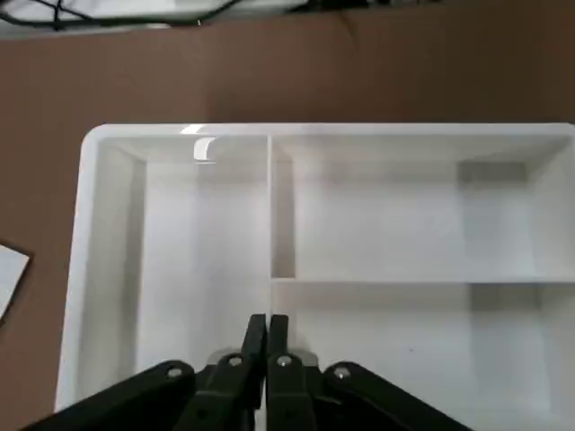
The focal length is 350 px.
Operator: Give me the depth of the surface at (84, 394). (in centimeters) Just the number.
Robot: 16.9
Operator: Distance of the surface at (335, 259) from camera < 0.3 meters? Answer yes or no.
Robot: Yes.
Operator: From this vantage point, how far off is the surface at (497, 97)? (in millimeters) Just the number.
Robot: 285
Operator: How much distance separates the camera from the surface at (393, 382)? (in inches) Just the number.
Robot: 7.0
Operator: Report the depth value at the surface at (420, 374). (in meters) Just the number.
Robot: 0.181
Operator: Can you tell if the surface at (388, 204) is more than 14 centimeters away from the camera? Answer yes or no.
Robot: Yes.
